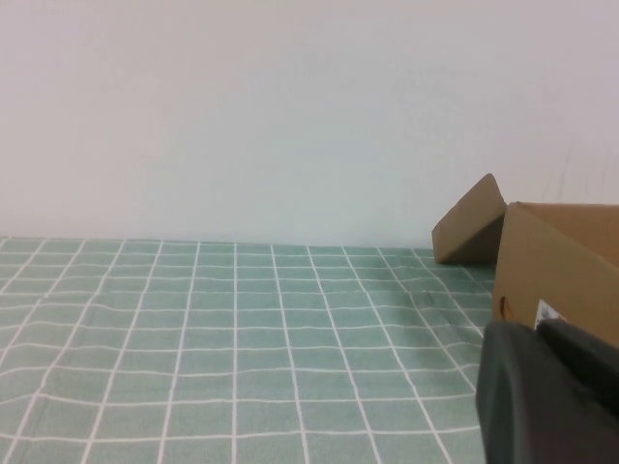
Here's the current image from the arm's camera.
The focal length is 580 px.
[request] Is the spot at x=481, y=101 more than 10 inches from where the picture was taken? Return a boolean.
[reply] true
[request] How far into the scene is the spot at x=403, y=253, counting from the camera?
[reply] 28.7 inches
[request] The spot at x=387, y=81 vs the spot at x=16, y=304, which is nearer the lens?
[reply] the spot at x=16, y=304
[request] From where the camera stands, is the spot at x=423, y=225 or the spot at x=279, y=310 closer?
[reply] the spot at x=279, y=310
[request] Find the distance between the spot at x=16, y=304 and the spot at x=403, y=253.
[reply] 17.1 inches
